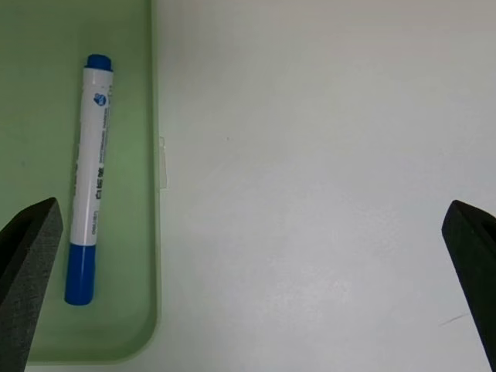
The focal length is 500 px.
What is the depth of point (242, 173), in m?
0.307
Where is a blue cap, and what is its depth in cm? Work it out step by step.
Location: (81, 275)
Endpoints: (78, 305), (81, 246)
Size in the image = √((81 - 78)² + (305 - 246)²) = 59 px
Physical size ≈ 3.7 cm
Distance = focal length · physical size / size in the image = 500 · 3.7 / 59 = 31.4 cm
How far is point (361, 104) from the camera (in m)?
0.301
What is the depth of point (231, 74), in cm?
29.3
